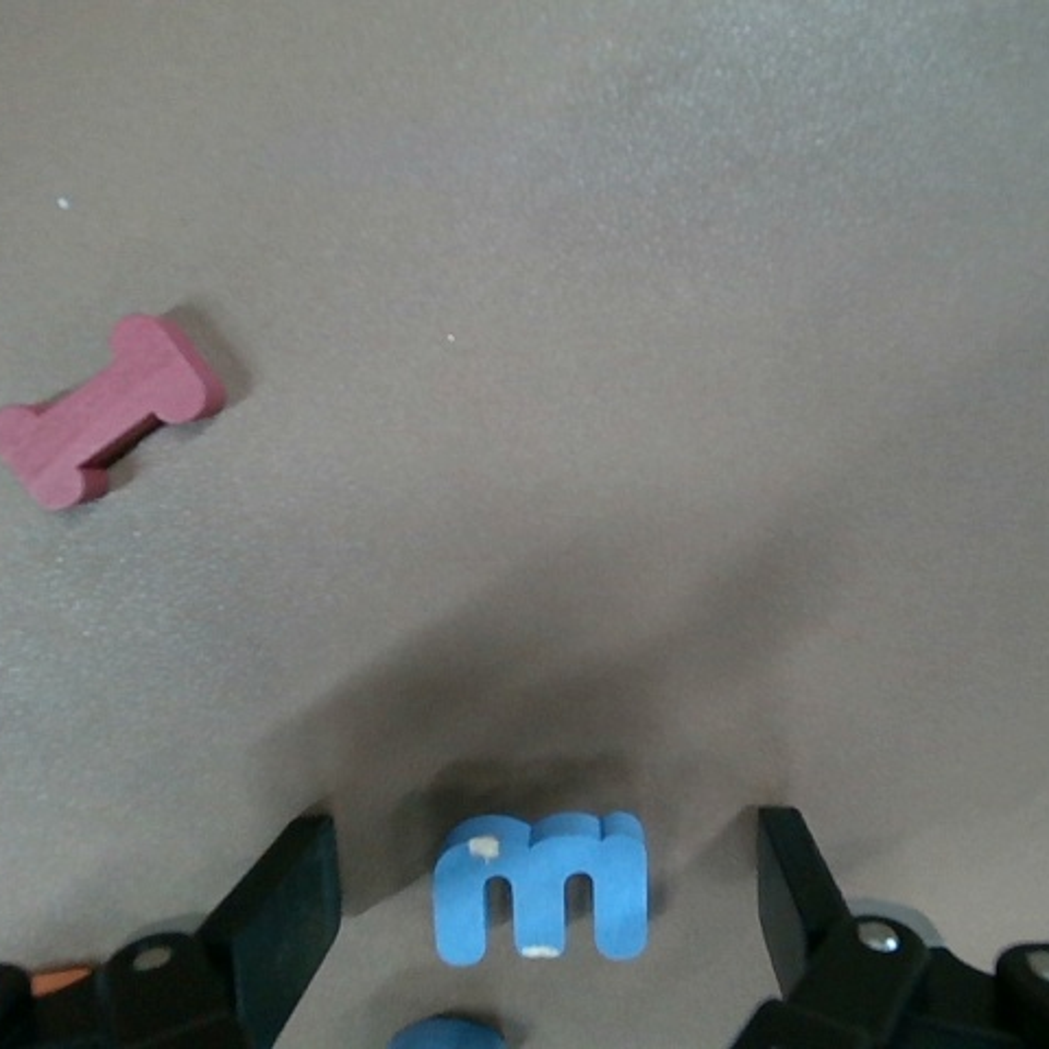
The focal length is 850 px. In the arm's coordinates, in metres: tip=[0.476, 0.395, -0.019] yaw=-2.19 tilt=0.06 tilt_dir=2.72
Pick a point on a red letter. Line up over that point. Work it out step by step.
Red letter: pixel (108, 409)
Spot straight below the gripper: (545, 835)
Offset right in the picture ~ -0.063 m
Offset up in the picture ~ 0.084 m
Picture right, in the arm's axes = (cos(yaw), sin(yaw)) = (cos(-2.19), sin(-2.19)) = (-0.580, -0.814)
Picture up, in the arm's axes = (-sin(yaw), cos(yaw)) = (0.814, -0.580)
Move = offset right * picture right + offset up * picture up = -0.063 * (-0.580, -0.814) + 0.084 * (0.814, -0.580) = (0.105, 0.003) m
Goal = tip + move = (0.476, 0.395) + (0.105, 0.003) = (0.581, 0.398) m
Length of the move = sqrt(0.105**2 + 0.003**2) = 0.105 m
Lined up before moving (within 0.02 m)? 0.105 >= 0.02, so no
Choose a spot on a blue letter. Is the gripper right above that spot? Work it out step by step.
Blue letter: pixel (545, 884)
Spot straight below the gripper: (545, 835)
Offset right in the picture ~ 0.000 m
Offset up in the picture ~ 0.003 m
Picture right, in the arm's axes = (cos(yaw), sin(yaw)) = (cos(-2.19), sin(-2.19)) = (-0.580, -0.814)
Picture up, in the arm's axes = (-sin(yaw), cos(yaw)) = (0.814, -0.580)
Move = offset right * picture right + offset up * picture up = 0.000 * (-0.580, -0.814) + 0.003 * (0.814, -0.580) = (0.002, -0.002) m
Goal = tip + move = (0.476, 0.395) + (0.002, -0.002) = (0.478, 0.393) m
Length of the move = sqrt(0.002**2 + (-0.002)**2) = 0.003 m
Lined up (within 0.02 m)? 0.003 < 0.02, so yes
